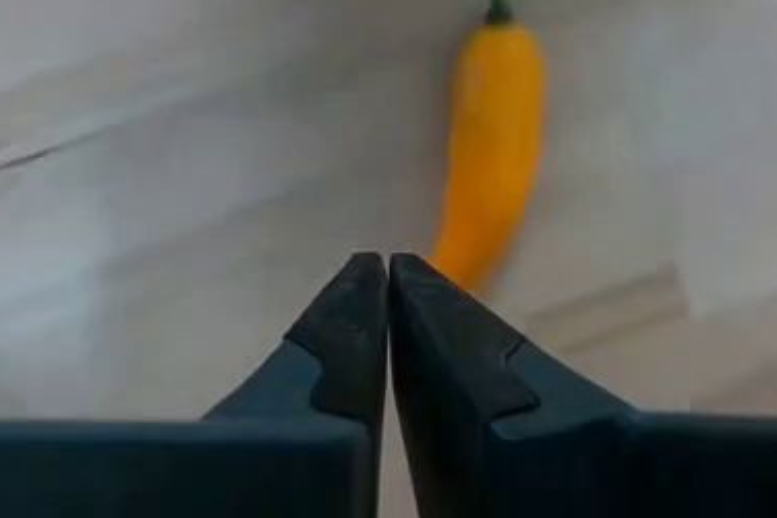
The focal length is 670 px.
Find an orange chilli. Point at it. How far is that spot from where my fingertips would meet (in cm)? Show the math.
Where the fingertips would meet: pixel (391, 288), depth ≈ 11.0 cm
Orange chilli: pixel (492, 135), depth ≈ 12.3 cm
Ahead = object depth − fingertip depth = 12.3 − 11.0 = 1.3 cm
Right of the fingertips ≈ 2.0 cm
Down from the fingertips ≈ -2.6 cm
Distance = √(ahead² + right² + down²) = √(1.3² + 2.0² + (-2.6)²) = 3.5 cm
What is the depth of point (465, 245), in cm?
12.7
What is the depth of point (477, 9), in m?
0.13
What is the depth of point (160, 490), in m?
0.04
